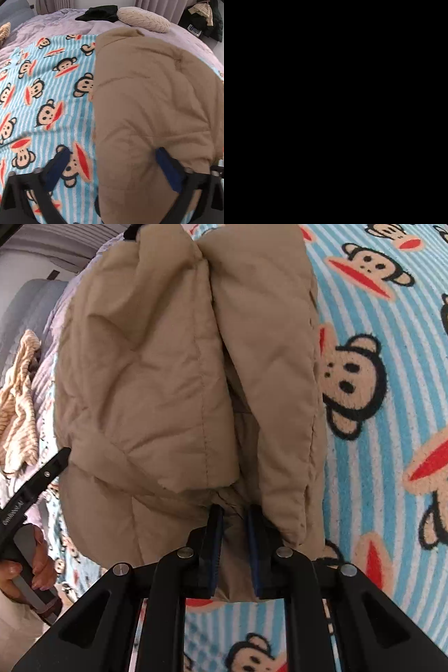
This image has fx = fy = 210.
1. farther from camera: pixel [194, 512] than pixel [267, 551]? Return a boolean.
true
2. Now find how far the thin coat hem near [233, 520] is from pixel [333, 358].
0.13 m
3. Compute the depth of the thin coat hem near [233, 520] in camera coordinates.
0.11 m
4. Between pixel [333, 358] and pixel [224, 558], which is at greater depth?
pixel [333, 358]
